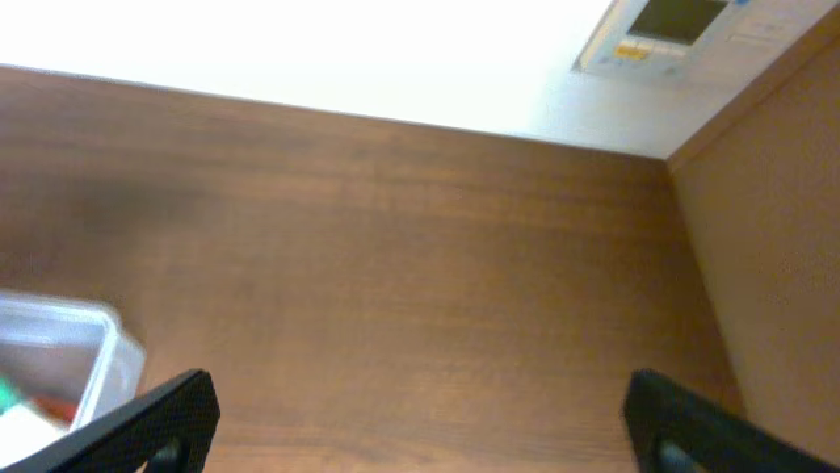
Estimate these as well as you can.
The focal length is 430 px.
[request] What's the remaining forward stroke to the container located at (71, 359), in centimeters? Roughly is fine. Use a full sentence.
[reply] The forward offset of the container located at (71, 359) from the gripper's fingertips along the tool axis is 23 centimeters.
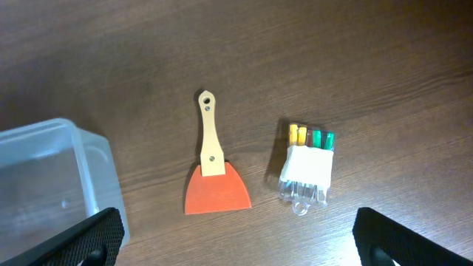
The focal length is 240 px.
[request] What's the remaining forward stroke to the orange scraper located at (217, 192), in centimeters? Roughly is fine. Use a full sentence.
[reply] The forward offset of the orange scraper located at (217, 192) from the gripper's fingertips along the tool axis is 21 centimeters.
